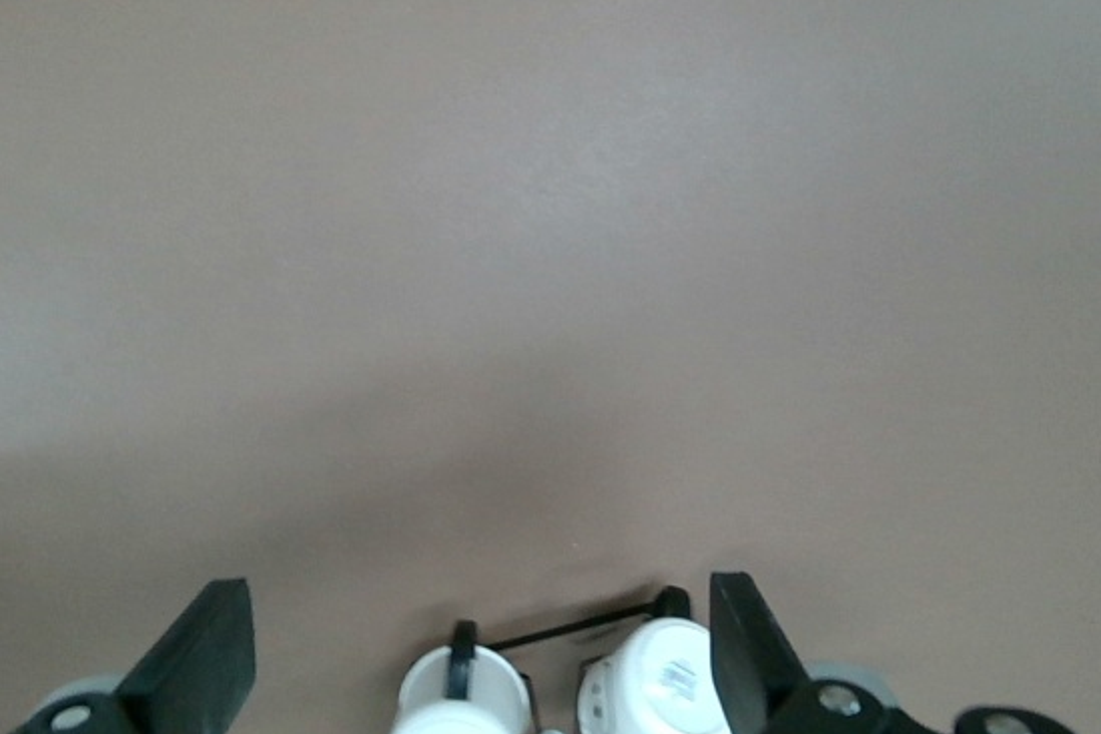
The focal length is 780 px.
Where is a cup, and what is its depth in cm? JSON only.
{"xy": [460, 724], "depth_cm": 48.9}
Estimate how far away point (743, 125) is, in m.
0.61
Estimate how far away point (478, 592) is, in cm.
63.6
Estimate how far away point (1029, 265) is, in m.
0.62
